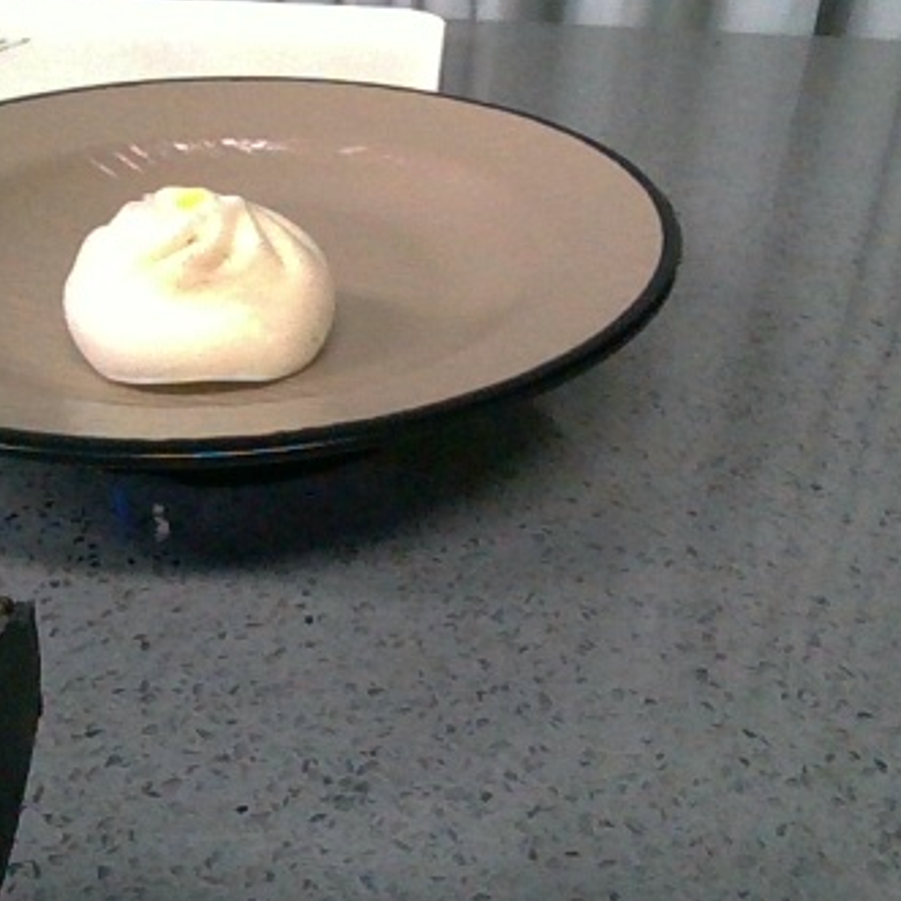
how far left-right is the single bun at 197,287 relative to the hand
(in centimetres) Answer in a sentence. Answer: Lining my fingers up with the single bun at 197,287 takes a sideways move of 4.4 cm left.
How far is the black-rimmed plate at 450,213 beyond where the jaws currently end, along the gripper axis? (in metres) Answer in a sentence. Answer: Counting only the direction the gripper points, the black-rimmed plate at 450,213 is ahead of the jaw tips by 0.223 m.
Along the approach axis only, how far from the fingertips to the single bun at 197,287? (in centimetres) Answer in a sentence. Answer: The forward offset of the single bun at 197,287 from the gripper's fingertips along the gripper's axis is 12.8 cm.
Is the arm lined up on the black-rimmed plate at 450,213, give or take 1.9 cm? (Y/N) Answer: N
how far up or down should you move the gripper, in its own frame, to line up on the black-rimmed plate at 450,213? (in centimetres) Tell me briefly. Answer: Move the gripper 4.4 cm down.
